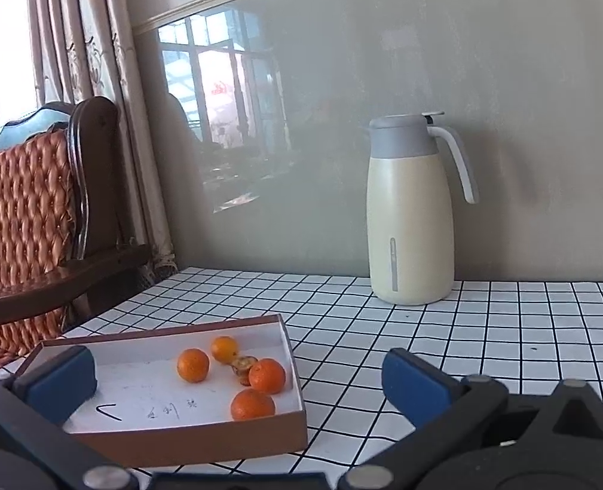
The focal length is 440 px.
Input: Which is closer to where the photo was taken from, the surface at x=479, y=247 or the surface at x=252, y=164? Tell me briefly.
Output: The surface at x=479, y=247 is nearer.
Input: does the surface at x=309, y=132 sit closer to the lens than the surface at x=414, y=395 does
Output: no
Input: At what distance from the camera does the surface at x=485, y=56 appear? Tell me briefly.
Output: About 62.8 centimetres.
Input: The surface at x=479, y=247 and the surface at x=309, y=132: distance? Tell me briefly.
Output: It's about 36.3 centimetres.
